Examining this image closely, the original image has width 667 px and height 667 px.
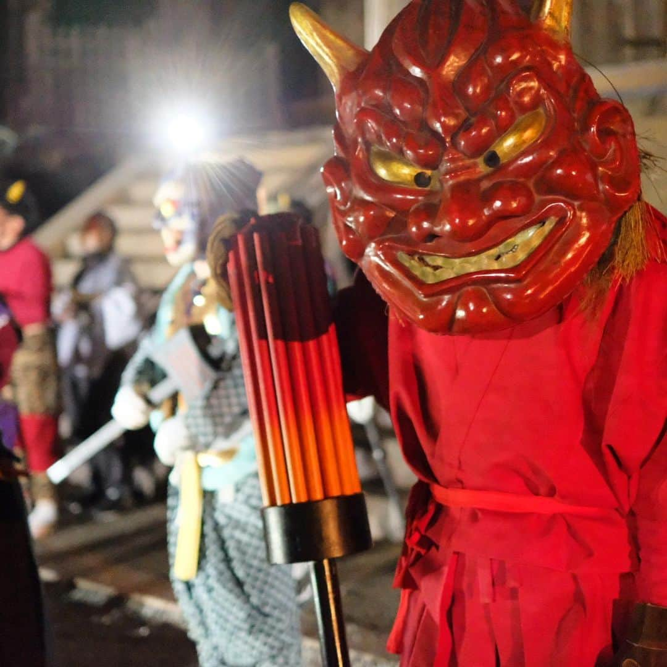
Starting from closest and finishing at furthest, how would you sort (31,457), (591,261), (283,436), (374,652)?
1. (591,261)
2. (283,436)
3. (374,652)
4. (31,457)

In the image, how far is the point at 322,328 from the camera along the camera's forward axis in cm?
160

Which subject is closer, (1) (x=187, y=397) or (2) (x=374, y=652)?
(1) (x=187, y=397)

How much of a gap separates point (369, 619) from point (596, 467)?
2.43 metres

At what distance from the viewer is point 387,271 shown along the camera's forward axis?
1.30m

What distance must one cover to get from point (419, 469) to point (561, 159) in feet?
2.14

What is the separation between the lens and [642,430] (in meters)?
1.32

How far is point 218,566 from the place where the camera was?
2.28 meters

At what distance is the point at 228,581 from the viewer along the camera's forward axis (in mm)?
2277

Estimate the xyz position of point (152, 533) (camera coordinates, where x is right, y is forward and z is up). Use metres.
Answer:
(-1.10, 4.88, -1.21)

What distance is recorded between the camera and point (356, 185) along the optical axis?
4.37 ft

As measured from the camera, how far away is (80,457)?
144 inches

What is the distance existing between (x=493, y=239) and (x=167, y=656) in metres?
2.83

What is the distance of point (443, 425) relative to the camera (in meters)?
1.47

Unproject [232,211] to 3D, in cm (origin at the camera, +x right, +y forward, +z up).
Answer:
(-27, 219, 33)

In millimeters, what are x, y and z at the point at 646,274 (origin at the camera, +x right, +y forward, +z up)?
(505, 1299, 95)

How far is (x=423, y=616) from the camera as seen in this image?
153cm

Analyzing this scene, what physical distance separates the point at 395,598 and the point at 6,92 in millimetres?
8226

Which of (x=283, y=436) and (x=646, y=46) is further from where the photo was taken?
(x=646, y=46)

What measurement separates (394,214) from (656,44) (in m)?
4.44

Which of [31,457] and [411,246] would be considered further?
[31,457]

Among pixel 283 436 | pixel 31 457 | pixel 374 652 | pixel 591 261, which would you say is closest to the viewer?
pixel 591 261

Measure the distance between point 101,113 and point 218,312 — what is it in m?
8.19
